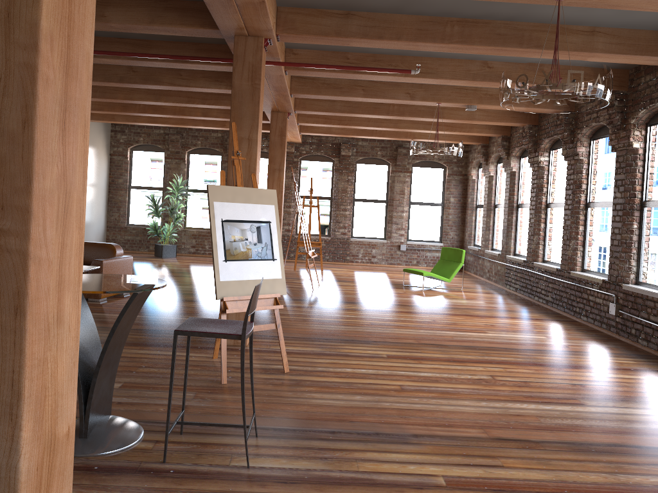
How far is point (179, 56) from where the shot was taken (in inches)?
253

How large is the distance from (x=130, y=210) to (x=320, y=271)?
18.4 feet

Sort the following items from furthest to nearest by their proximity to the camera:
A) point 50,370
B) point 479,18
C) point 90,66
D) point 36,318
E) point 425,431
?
point 479,18
point 425,431
point 90,66
point 50,370
point 36,318

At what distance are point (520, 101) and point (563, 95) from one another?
1.17ft

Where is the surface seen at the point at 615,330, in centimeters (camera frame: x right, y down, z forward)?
(364, 140, 723)

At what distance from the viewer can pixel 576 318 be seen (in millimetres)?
8302

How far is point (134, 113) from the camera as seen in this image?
37.8ft

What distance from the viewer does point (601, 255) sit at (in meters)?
8.06

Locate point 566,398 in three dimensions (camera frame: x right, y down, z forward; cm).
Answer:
(191, 144, 459)

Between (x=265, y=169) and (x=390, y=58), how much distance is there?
833 centimetres

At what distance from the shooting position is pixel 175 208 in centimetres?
1398

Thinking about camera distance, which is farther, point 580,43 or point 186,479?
point 580,43

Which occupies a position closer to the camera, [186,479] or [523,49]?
[186,479]

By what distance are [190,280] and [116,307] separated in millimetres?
2880

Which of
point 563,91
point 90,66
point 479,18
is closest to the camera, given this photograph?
point 90,66

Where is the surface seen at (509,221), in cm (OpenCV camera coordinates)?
(368, 2, 1157)

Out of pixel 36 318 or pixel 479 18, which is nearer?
pixel 36 318

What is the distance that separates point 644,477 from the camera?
322 cm

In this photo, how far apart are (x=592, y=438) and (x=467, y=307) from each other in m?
5.22

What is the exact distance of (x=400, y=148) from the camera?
1470 centimetres

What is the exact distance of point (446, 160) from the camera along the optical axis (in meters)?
14.9

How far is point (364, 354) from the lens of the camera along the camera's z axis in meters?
5.65

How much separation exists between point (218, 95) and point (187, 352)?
24.0ft
